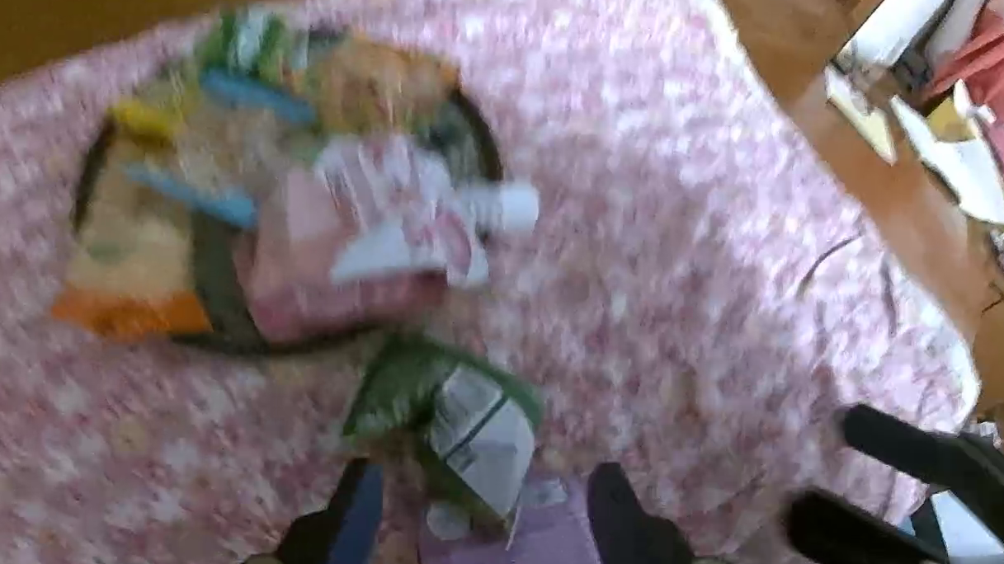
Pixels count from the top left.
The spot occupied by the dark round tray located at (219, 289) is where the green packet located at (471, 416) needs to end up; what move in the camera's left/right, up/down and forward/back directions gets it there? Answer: 78 mm to the left; 36 mm up; 6 mm forward
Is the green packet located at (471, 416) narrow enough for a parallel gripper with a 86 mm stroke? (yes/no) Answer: yes
